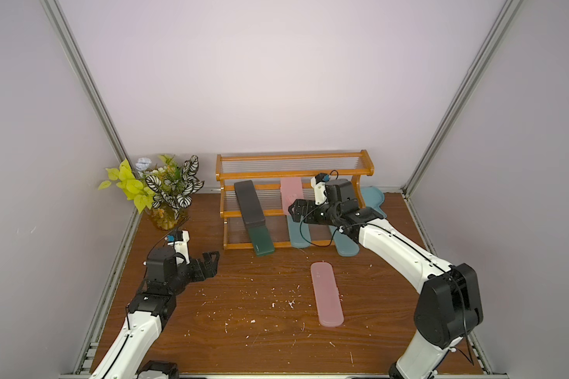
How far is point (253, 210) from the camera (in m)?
0.94
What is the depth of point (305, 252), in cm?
103.3
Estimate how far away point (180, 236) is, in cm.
73.8
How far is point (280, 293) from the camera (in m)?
0.93
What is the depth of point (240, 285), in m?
0.96
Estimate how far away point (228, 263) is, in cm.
101.5
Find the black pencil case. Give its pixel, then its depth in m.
(253, 214), 0.942 m
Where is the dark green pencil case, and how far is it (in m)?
(262, 242), 1.030 m
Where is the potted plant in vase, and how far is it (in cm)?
(161, 191), 88.0 cm
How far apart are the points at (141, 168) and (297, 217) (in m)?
0.54
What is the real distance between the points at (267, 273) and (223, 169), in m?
0.40
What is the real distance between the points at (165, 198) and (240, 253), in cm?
33.0
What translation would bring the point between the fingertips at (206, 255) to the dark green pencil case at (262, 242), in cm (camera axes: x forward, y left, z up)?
19.3, -17.1, 1.9
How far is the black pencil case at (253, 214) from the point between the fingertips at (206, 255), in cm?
21.2
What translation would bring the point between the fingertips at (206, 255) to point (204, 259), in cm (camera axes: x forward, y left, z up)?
-9.0, -1.2, 0.2
